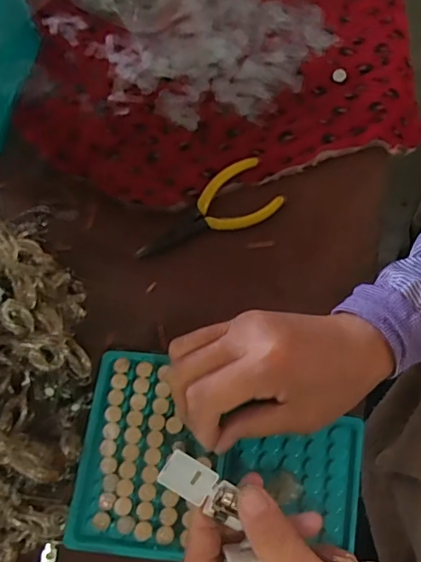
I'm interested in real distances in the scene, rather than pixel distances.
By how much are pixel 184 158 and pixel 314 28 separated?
177 millimetres

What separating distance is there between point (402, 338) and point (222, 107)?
0.266m

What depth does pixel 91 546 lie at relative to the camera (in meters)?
0.289

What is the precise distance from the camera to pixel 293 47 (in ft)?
1.527

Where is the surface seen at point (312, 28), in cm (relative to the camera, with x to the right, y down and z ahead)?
(9.7, -21.8, 47.4)

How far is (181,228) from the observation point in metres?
0.402

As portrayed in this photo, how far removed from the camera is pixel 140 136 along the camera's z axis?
44.7 cm

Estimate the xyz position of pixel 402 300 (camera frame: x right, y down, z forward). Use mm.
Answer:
(121, 13, 286)

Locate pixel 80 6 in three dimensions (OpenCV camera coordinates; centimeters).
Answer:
(-10.8, -23.4, 51.2)

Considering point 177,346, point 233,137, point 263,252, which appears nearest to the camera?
point 177,346

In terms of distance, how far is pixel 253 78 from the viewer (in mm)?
459

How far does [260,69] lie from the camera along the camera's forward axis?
0.462 metres

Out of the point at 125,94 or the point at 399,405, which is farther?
the point at 125,94

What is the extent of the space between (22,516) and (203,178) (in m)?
0.281

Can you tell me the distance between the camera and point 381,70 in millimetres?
446

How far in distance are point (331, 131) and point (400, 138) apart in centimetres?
6.0

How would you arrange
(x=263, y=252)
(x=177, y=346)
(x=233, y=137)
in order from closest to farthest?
(x=177, y=346) < (x=263, y=252) < (x=233, y=137)

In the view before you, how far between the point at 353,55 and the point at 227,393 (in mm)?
346

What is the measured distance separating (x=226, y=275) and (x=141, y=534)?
0.199 m

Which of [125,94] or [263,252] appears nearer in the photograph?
[263,252]

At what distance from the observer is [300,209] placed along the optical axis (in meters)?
0.399

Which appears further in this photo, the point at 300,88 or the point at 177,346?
the point at 300,88

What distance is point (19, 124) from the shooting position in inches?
18.77
